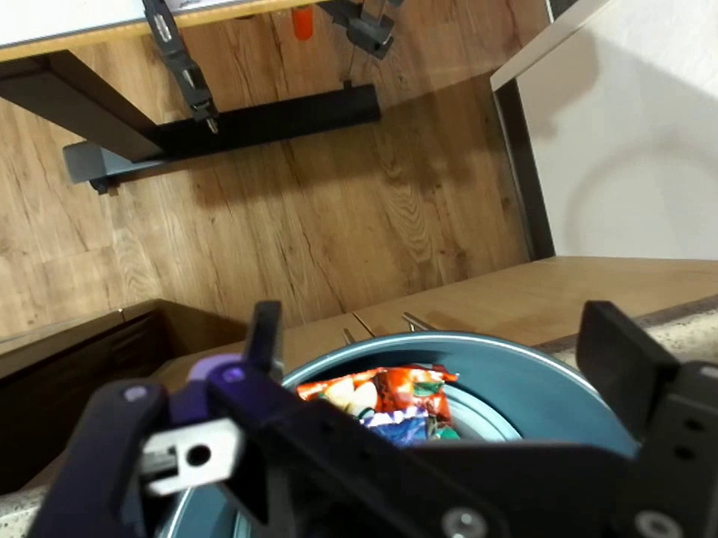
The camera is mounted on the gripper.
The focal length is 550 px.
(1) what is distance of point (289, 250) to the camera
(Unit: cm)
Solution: 125.4 cm
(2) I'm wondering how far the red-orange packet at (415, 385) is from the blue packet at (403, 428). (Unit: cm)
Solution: 2.8 cm
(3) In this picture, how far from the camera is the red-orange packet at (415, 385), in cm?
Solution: 34.5 cm
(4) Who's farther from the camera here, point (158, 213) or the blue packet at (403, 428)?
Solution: Point (158, 213)
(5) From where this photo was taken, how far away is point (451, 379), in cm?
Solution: 35.0 cm
